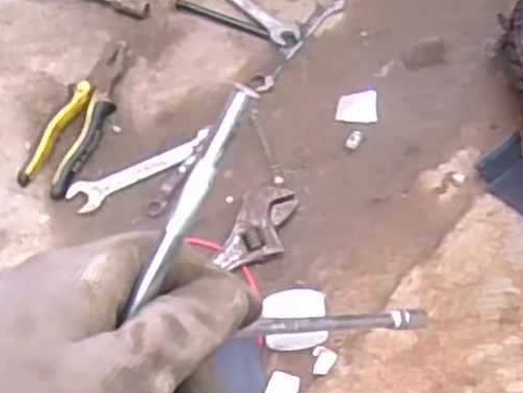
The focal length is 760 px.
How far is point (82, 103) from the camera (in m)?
0.816
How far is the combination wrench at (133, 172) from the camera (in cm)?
81.7
